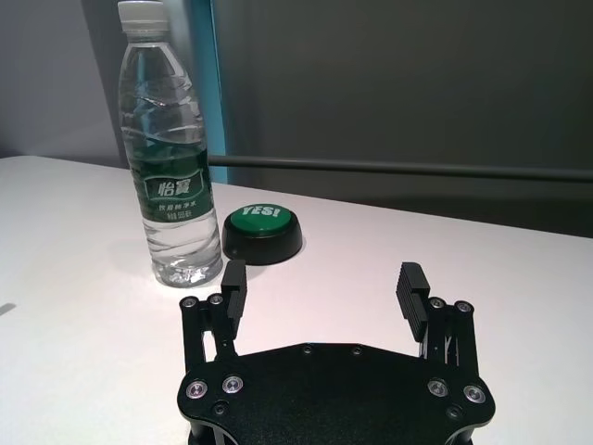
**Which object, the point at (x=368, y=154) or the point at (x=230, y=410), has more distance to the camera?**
the point at (x=368, y=154)

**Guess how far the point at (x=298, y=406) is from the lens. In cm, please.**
9.7 cm

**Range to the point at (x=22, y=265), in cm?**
37.1 cm

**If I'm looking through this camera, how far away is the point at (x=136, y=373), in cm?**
24.7 cm

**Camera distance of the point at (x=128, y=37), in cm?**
25.5 cm

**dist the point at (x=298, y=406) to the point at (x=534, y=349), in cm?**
23.9 cm

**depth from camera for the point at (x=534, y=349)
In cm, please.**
26.1 cm

